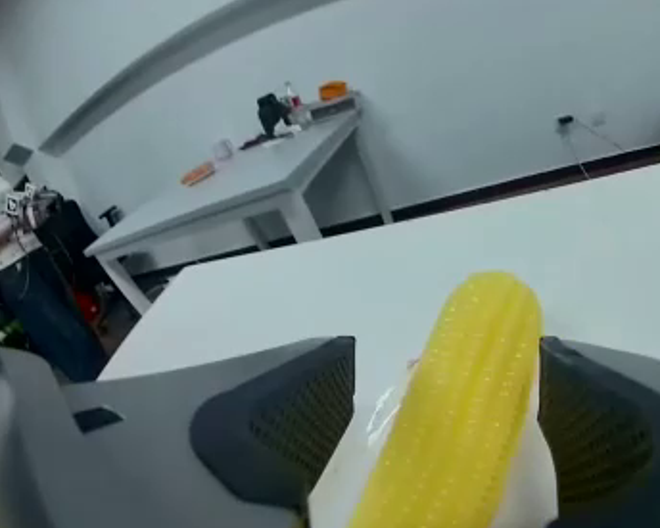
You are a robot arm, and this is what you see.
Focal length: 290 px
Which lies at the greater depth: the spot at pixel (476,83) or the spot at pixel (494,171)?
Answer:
Of the spot at pixel (476,83) and the spot at pixel (494,171), the more remote from the camera is the spot at pixel (494,171).
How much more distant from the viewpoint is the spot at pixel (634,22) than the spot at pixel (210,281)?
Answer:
From the camera, the spot at pixel (634,22) is more distant than the spot at pixel (210,281) by 20.8 centimetres.
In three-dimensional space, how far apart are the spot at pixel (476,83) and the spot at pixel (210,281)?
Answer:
The spot at pixel (476,83) and the spot at pixel (210,281) are 150.3 centimetres apart.
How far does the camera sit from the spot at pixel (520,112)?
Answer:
In this image, the depth of the spot at pixel (520,112) is roughly 119.3 centimetres.
